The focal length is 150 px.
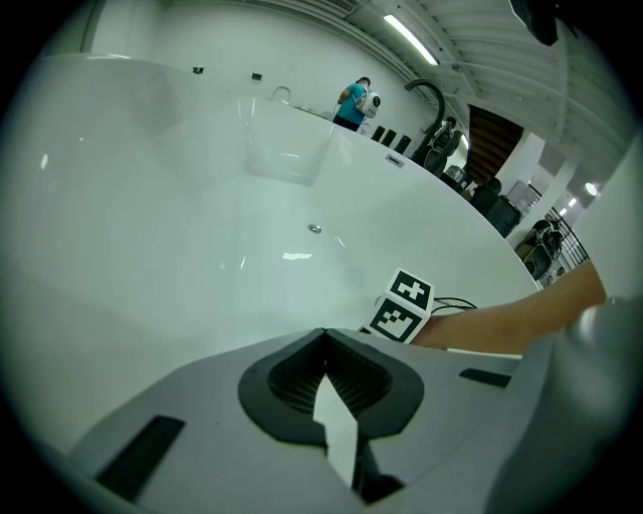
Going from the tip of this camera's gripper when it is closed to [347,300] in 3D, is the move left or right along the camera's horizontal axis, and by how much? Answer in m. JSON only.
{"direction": "right", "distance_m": 0.076}

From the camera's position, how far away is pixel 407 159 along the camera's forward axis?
0.481 m

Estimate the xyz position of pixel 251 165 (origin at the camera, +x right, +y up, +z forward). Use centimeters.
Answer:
(-43.5, 56.0, 80.1)

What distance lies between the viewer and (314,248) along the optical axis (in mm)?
620

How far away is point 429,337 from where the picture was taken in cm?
18.4

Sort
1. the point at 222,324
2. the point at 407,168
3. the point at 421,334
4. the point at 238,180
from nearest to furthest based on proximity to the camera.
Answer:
the point at 421,334 < the point at 222,324 < the point at 407,168 < the point at 238,180

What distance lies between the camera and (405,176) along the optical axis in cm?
48.8

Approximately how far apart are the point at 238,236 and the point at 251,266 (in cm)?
13.4

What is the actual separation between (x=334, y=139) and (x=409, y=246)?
908mm

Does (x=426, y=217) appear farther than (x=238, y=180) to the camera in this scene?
No

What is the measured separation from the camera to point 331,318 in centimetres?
43.6

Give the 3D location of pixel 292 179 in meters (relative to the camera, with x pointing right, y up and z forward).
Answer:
(-0.199, 0.517, 0.942)

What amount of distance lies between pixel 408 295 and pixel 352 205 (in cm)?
61.3

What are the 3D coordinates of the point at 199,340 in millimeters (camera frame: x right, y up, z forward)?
(-264, -182, 248)

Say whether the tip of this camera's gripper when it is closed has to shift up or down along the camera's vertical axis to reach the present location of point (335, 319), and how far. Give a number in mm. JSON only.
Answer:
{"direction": "down", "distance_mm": 139}

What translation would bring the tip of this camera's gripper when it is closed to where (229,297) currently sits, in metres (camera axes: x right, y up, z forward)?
(-0.244, -0.052, 0.234)

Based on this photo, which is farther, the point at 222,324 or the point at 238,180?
the point at 238,180

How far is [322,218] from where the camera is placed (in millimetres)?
790

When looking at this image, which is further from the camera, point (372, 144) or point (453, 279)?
point (372, 144)

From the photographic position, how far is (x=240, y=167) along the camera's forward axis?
2.440 ft

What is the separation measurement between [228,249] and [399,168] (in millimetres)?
677

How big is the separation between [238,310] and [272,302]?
3.67 inches

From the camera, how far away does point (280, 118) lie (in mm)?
738

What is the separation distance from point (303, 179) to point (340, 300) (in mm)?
850

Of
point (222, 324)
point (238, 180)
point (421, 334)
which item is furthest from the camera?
point (238, 180)

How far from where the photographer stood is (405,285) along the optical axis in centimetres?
19.5

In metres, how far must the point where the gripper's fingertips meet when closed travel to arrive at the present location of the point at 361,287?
0.481
